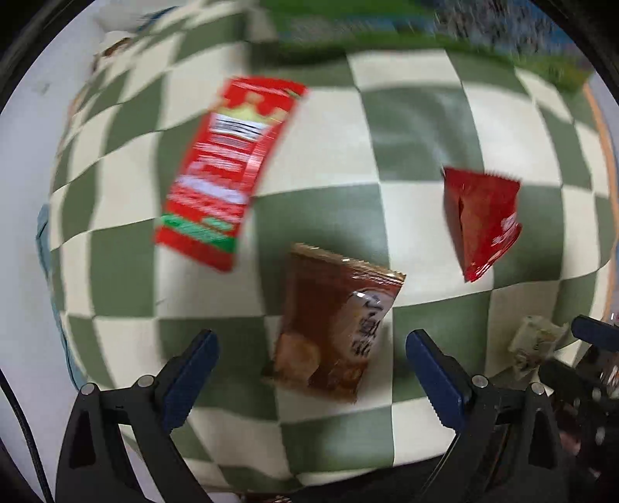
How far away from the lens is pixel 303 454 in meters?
0.122

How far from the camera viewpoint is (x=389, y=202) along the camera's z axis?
119 millimetres

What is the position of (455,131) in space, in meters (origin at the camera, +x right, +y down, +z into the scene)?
(0.087, -0.078, 0.108)

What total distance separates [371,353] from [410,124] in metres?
0.132

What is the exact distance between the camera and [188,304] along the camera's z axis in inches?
5.01

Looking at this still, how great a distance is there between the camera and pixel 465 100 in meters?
0.102

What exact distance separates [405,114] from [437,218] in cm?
6.5

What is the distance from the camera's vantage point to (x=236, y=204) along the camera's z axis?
124 mm

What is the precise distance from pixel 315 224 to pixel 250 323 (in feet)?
0.212

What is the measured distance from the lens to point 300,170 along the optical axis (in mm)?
123

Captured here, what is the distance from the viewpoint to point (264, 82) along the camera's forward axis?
0.120 m

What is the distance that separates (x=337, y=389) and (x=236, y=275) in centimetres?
8.5

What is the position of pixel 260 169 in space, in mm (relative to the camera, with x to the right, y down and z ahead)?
(-28, -51, 124)

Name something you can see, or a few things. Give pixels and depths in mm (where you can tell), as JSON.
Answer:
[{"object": "brown snack packet", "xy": [332, 325], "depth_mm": 119}, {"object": "long red packet", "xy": [231, 170], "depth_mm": 123}, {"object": "small red packet", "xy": [480, 220]}, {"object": "green-and-white checked cloth", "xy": [421, 115], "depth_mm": 111}]

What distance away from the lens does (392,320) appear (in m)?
0.121
